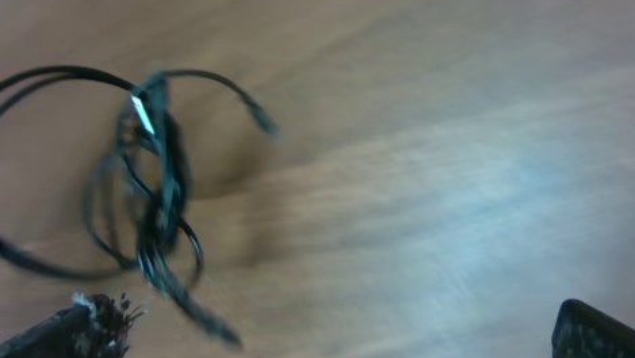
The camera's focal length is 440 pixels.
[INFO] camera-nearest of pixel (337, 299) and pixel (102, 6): pixel (337, 299)
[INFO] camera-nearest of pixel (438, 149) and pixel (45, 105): pixel (438, 149)
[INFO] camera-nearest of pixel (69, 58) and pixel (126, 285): pixel (126, 285)
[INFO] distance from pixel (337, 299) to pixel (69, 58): 49.5 centimeters
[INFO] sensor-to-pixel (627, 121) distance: 30.4 centimeters
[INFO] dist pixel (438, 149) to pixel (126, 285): 35.2 centimeters
